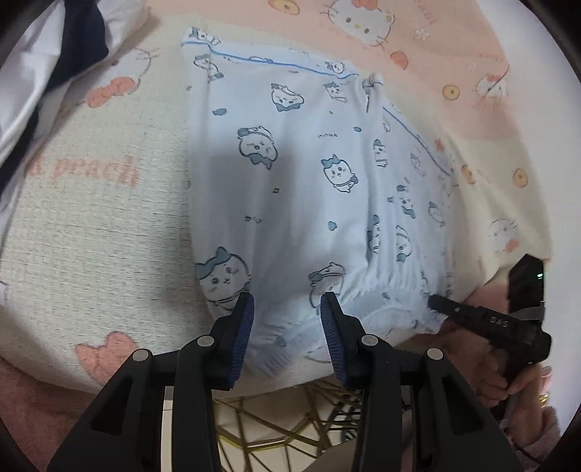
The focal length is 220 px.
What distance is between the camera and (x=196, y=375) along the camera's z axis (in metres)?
0.060

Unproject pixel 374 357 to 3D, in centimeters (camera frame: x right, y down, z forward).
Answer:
(3.1, 4.2, 6.9)

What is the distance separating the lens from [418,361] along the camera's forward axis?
0.223 ft

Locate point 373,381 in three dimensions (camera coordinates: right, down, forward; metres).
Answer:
(0.028, 0.045, 0.058)

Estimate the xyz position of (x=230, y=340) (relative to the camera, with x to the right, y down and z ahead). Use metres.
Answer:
(-0.023, 0.040, 0.082)

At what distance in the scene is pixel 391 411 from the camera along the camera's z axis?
0.148ft

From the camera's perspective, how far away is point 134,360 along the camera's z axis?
0.062 m

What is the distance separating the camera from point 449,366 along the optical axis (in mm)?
58

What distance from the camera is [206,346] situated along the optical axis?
7.4 cm

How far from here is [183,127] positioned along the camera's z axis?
0.178 meters

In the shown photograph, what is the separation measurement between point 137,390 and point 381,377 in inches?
3.19

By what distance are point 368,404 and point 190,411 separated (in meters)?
0.051

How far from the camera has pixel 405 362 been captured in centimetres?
6.9

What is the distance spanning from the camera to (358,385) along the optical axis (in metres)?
0.067
